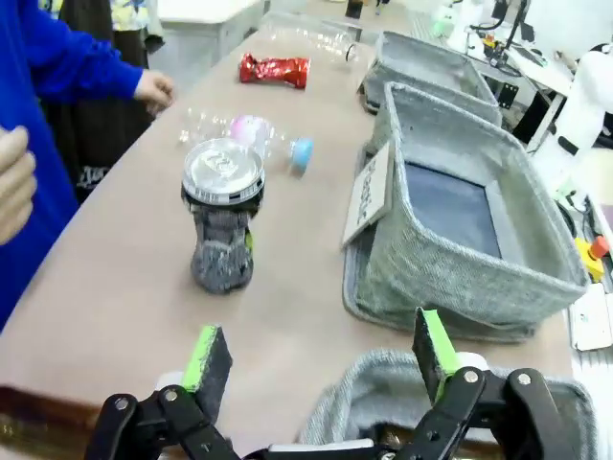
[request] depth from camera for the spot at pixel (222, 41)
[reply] 111.2 cm
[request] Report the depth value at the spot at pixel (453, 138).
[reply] 44.9 cm
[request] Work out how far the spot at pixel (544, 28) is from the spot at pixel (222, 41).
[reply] 272.9 cm
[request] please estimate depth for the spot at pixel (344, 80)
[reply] 63.1 cm
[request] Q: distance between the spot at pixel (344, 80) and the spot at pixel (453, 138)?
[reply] 28.1 cm
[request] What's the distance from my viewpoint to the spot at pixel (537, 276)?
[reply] 23.1 cm
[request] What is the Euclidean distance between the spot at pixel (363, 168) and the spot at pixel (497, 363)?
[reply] 28.8 cm
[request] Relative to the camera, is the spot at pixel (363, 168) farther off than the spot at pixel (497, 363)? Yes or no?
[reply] Yes
